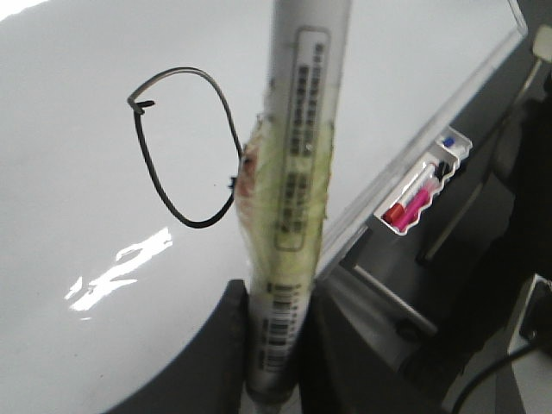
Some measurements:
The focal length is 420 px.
What's the distance to the small tray located at (422, 195) from the camera position in centimeters? About 62.3 cm
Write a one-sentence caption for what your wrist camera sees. A blurry pale cylinder with printed markings stands out in front of a glossy white tabletop.
Who's closer to the camera, point (182, 239) or point (344, 396)? Point (344, 396)
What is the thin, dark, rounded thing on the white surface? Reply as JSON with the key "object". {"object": "loop of thin black cord or wire"}
For this image, determine the depth of point (430, 306). Report lengths in centimeters. About 135.7 cm
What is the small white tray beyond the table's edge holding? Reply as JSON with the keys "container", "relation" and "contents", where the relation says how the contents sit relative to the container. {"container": "small white tray", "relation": "in", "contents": "red and pink pens or markers"}
How far away from the viewer does point (195, 241) sit in centimeters? About 25.6 cm
